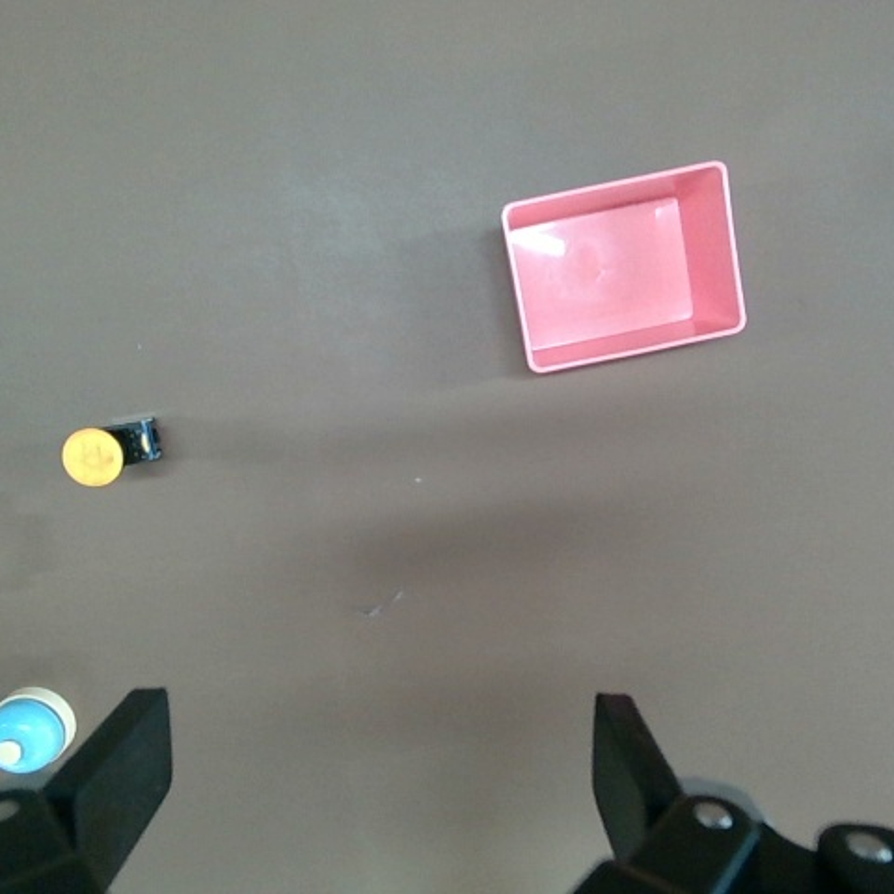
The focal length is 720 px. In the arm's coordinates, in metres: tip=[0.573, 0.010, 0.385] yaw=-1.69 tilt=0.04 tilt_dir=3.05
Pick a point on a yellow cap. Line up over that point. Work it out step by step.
Yellow cap: pixel (94, 460)
Spot straight below the gripper: (417, 450)
Offset right in the picture: about -0.210 m
Offset up in the picture: about 0.009 m
Picture right, in the arm's axes = (cos(yaw), sin(yaw)) = (cos(-1.69), sin(-1.69)) = (-0.119, -0.993)
Picture up, in the arm's axes = (-sin(yaw), cos(yaw)) = (0.993, -0.119)
Move = offset right * picture right + offset up * picture up = -0.210 * (-0.119, -0.993) + 0.009 * (0.993, -0.119) = (0.034, 0.207) m
Target = tip + move = (0.573, 0.010) + (0.034, 0.207) = (0.607, 0.217) m
Length of the move = sqrt(0.034^2 + 0.207^2) = 0.210 m
Lined up before the move (within 0.02 m)? 0.210 >= 0.02, so no
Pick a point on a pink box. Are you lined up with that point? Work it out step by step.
Pink box: pixel (624, 265)
Spot straight below the gripper: (417, 450)
Offset right in the picture: about 0.155 m
Offset up in the picture: about 0.136 m
Picture right, in the arm's axes = (cos(yaw), sin(yaw)) = (cos(-1.69), sin(-1.69)) = (-0.119, -0.993)
Picture up, in the arm's axes = (-sin(yaw), cos(yaw)) = (0.993, -0.119)
Move = offset right * picture right + offset up * picture up = 0.155 * (-0.119, -0.993) + 0.136 * (0.993, -0.119) = (0.117, -0.170) m
Target = tip + move = (0.573, 0.010) + (0.117, -0.170) = (0.690, -0.160) m
Length of the move = sqrt(0.117^2 + (-0.170)^2) = 0.206 m
Lined up (within 0.02 m)? 0.206 >= 0.02, so no
